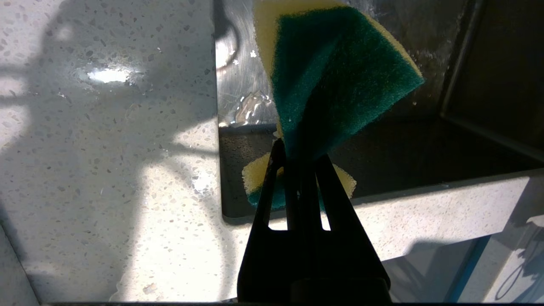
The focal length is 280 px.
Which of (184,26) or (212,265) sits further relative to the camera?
(212,265)

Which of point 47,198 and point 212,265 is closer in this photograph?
point 47,198

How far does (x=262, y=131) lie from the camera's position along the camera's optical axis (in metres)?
0.444

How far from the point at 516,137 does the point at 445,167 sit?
0.172 metres

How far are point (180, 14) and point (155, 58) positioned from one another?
31 mm

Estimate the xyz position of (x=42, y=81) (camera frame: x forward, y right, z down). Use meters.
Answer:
(0.166, -0.137, -0.045)

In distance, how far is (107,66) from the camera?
172mm

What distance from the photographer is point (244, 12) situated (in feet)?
1.308

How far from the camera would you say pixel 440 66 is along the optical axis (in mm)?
499

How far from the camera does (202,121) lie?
205 millimetres

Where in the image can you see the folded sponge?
(339, 72)

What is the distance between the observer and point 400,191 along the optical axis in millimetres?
318

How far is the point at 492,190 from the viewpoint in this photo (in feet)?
1.170

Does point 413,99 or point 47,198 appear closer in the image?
point 47,198

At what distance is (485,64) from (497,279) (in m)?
0.391

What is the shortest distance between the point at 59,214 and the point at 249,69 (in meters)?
0.311

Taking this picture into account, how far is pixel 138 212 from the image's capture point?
0.725ft

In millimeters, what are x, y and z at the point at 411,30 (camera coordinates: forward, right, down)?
(456, 232, -208)
